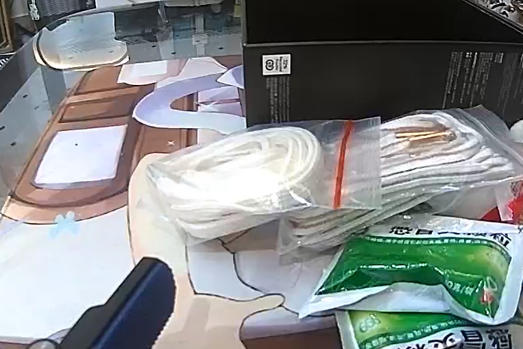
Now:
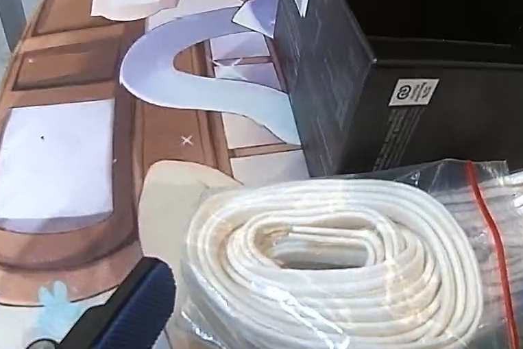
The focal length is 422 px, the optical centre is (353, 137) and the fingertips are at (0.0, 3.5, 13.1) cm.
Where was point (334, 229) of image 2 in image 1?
[235, 149]
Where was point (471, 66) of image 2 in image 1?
[323, 43]
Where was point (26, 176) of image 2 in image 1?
[61, 163]
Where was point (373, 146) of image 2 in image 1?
[265, 110]
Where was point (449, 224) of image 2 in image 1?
[305, 137]
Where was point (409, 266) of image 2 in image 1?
[271, 155]
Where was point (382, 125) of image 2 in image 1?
[265, 92]
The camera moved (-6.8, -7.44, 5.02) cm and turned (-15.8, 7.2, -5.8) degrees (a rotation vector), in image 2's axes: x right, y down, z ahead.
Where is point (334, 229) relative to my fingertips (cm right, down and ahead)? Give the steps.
Match in image 1: (235, 149)
Lens distortion: small
With the camera's turn undone = (235, 149) rotated by (15.8, -7.2, 5.8) degrees = (175, 12)
Shift in y = 12 - 229 = -217 px
Pixels from centre = 12 - 137 = -125 px
Depth = (focal length · move down - pixels from centre · move ahead) / shift = (422 · (-7.44) - (-125) · 5.02) / (-217) = (-3139.68 - (-627.5)) / (-217) = -2512.18 / (-217) = 11.6 cm
Right of the camera = (x - centre x) · depth / focal length = (334 - 353) · 11.6 / 422 = -0.5 cm
Down from the camera = (y - centre y) · depth / focal length = (229 - 137) · 11.6 / 422 = 2.5 cm
Offset = (right, down, depth) - fingertips = (-0.5, 2.5, 11.6) - (0.0, 3.5, 13.1) = (-0.5, -1.0, -1.5) cm
Between the fingers? maybe
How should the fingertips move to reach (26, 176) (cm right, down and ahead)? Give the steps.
Match in image 1: (61, 163)
Lens distortion: too large to triangulate
Depth by eye ≈ 13.3 cm
Right of the camera ≈ -13.3 cm
Down from the camera ≈ 1.6 cm
Offset = (right, down, depth) - fingertips = (-13.3, 1.6, 13.3) - (0.0, 3.5, 13.1) = (-13.3, -1.9, 0.2) cm
Between the fingers? no
